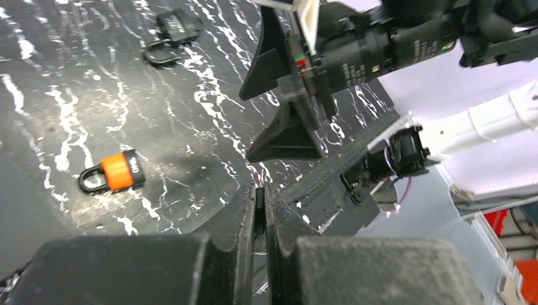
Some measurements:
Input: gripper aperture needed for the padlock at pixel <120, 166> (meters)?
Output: 0.042 meters.
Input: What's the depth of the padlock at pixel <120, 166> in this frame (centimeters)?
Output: 34.3 centimeters.
